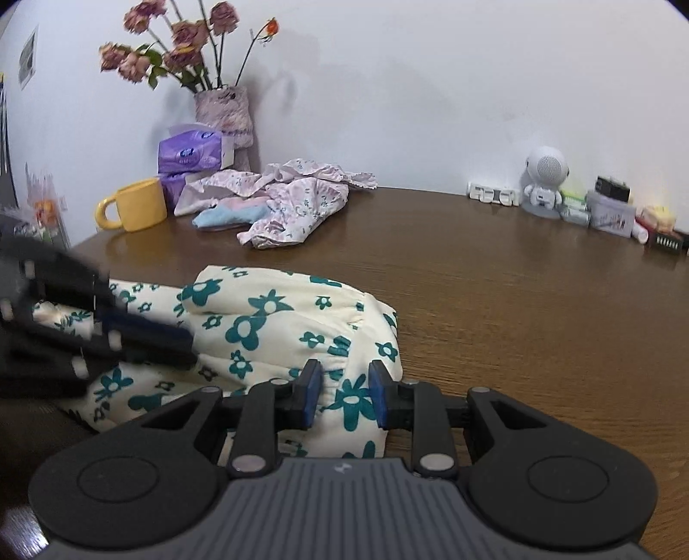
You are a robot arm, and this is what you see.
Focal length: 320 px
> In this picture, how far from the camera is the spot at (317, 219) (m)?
It's about 0.421 m away.
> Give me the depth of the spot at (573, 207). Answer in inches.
Depth: 18.9 in.
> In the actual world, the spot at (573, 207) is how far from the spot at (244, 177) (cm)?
About 61.4 cm, straight-line.
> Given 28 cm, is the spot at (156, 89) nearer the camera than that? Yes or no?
no
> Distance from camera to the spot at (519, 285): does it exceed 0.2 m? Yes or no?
yes
